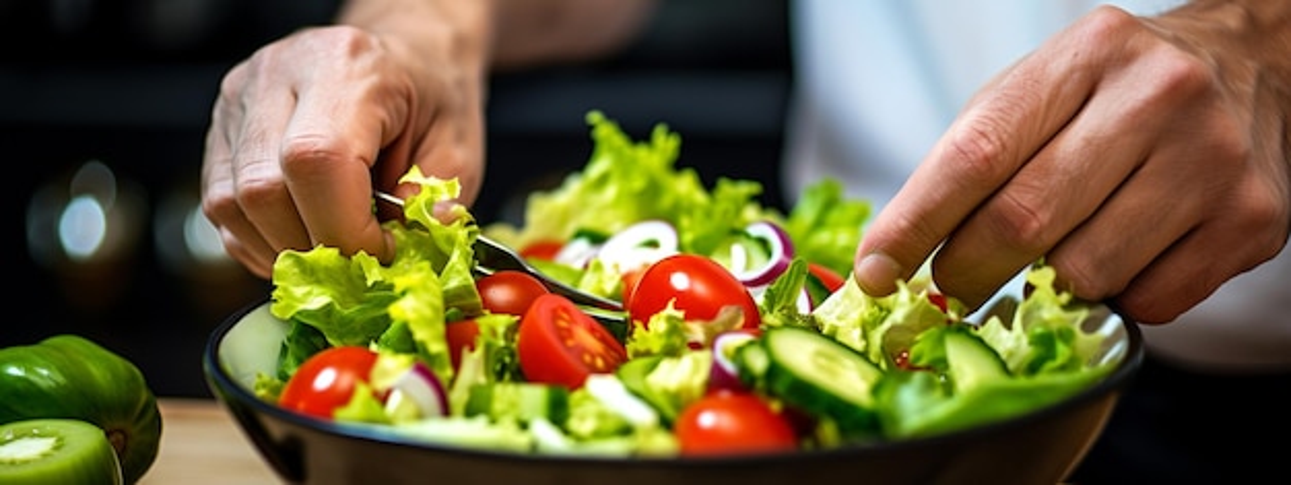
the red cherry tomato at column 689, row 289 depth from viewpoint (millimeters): 748
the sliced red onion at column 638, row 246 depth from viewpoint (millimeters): 875
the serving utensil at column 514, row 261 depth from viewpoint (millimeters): 804
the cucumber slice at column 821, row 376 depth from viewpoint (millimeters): 647
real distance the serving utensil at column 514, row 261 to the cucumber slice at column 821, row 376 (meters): 0.185
